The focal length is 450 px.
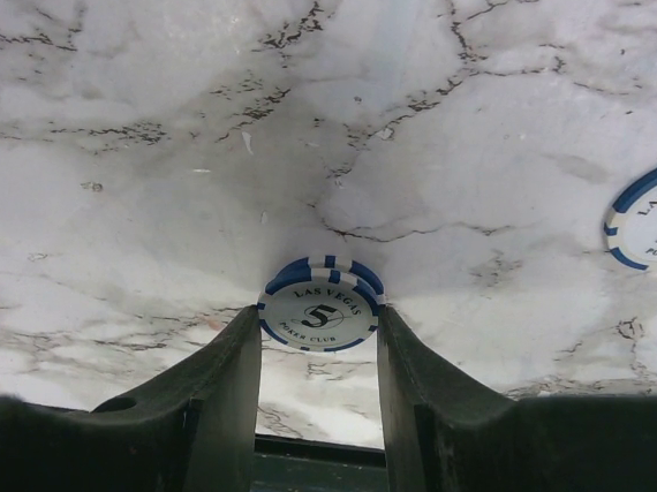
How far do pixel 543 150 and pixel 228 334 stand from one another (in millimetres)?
94

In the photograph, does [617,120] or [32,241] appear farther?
[32,241]

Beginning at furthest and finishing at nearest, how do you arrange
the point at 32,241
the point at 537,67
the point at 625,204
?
the point at 32,241 > the point at 625,204 > the point at 537,67

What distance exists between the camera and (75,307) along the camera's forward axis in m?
0.175

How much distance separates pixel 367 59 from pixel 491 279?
0.083m

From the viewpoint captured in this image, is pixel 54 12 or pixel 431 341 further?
pixel 431 341

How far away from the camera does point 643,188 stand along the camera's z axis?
12.0cm

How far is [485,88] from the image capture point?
106mm

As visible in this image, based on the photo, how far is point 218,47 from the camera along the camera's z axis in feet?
0.345

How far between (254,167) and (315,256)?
0.119 ft

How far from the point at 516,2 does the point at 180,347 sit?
0.547ft

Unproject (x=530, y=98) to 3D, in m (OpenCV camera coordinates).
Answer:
(0.048, -0.035, 0.107)

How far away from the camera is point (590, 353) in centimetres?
17.1

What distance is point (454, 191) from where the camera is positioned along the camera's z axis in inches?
4.97

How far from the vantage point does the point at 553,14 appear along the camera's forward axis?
0.310 feet

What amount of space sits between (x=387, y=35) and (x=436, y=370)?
2.86 inches

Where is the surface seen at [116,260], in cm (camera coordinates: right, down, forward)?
(-7.2, 0.5, 15.6)

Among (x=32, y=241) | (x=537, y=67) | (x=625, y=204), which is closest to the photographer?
(x=537, y=67)

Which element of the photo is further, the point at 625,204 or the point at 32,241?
the point at 32,241

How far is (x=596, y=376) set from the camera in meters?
0.181

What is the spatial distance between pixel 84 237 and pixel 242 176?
2.43 inches

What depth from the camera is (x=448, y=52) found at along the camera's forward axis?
10.1 centimetres

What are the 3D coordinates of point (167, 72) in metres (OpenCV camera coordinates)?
(-0.038, -0.042, 0.110)
